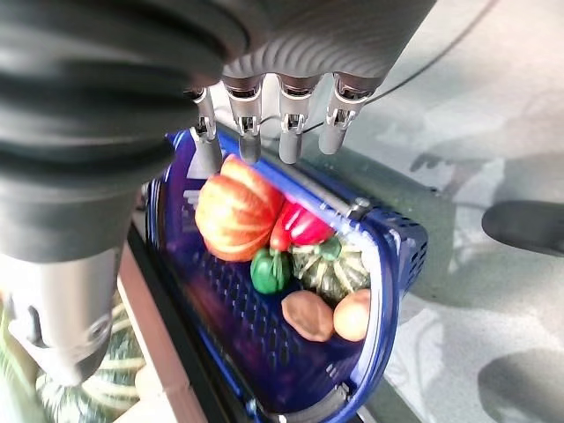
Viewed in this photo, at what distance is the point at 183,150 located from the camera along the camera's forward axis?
50.4 cm

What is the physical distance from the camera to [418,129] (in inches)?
21.81

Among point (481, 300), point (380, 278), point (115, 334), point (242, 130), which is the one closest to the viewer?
point (242, 130)

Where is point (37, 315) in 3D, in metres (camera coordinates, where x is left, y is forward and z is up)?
(0.053, 0.065, -0.021)

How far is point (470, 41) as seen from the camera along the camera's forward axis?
486 millimetres

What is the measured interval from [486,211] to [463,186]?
0.195ft

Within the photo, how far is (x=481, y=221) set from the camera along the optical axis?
0.493 m

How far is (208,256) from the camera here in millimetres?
596

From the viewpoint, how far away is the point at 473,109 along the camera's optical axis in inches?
19.45

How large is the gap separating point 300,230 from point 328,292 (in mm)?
129

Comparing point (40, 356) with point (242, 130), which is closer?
point (40, 356)

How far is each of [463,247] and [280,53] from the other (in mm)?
585

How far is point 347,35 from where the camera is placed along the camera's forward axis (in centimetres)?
7.2

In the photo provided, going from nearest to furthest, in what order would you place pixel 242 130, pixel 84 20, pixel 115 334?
pixel 84 20 < pixel 242 130 < pixel 115 334

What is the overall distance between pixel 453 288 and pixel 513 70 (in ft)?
1.276

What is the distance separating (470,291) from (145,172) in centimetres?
63.4

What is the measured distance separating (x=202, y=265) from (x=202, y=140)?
18.11 inches

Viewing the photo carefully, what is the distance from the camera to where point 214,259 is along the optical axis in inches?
23.48

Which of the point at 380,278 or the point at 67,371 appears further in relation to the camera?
the point at 380,278

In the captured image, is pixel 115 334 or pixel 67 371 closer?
pixel 67 371

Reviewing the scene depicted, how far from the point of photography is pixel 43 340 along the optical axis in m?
0.068

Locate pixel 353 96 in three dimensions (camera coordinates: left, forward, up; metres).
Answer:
(-0.039, 0.126, 0.057)

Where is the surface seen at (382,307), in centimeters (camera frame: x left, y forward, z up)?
(-10.9, 26.5, -8.0)
